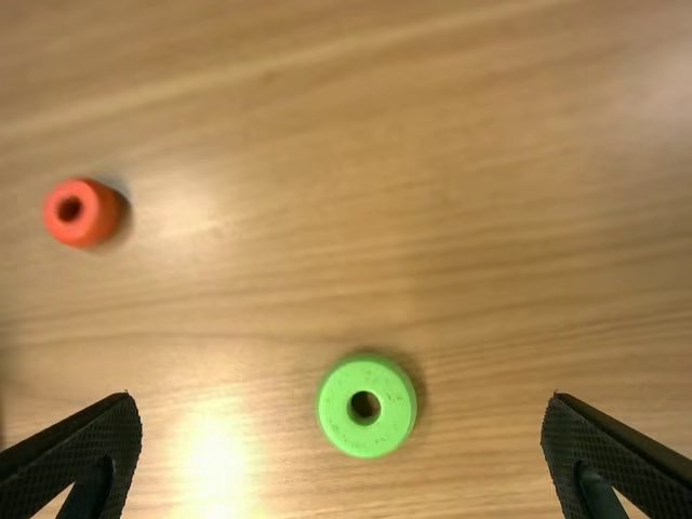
Work out how far the surface at [651, 309] is from the camera's viewpoint. Measure in cm. No need to be exact. Write numbers in words.
Twenty-two centimetres.

Checking: how far is the surface at [277, 297] from my camera right now (cm)? No need to be exact. Write numbers in words.
Twenty-five centimetres.

What distance separates the surface at [688, 137] from the camera (cm)? No need to be exact. Write numbers in words.
Twenty-three centimetres.

From the camera, how far is the surface at [258, 407] (cm)? No need to be exact. Write numbers in words.
Twenty-four centimetres.

Tell me how far into the scene the surface at [51, 243] sits, measured from the camera. Measure in cm. No need to be exact. Write numbers in words.
Twenty-seven centimetres.

Please determine how far apart the surface at [51, 243] and the surface at [258, 407] are. Measure in cm. No need to be exact. Write numbers in words.
Eighteen centimetres.

Where along the depth axis is the surface at [468, 89], counting from the camera (cm)? No need to be exact. Write numbers in words.
Twenty-five centimetres.

What's the camera's distance to the surface at [475, 355] (cm)? No need to be exact. Write numbers in words.
Twenty-three centimetres.

